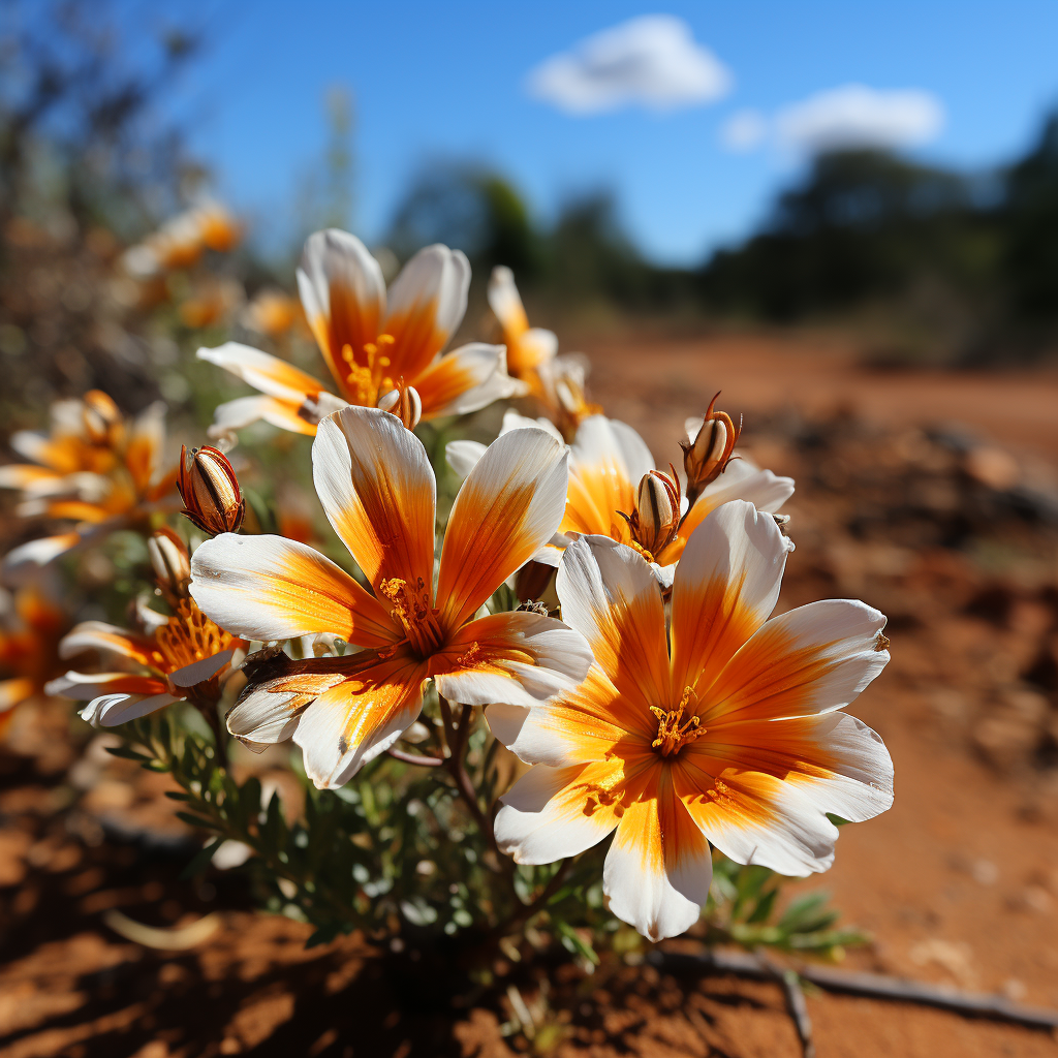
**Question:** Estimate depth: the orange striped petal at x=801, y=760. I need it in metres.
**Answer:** ~0.141 metres

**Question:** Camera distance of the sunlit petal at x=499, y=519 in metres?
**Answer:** ~0.145 metres

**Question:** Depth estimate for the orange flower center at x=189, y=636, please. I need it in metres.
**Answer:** ~0.165 metres

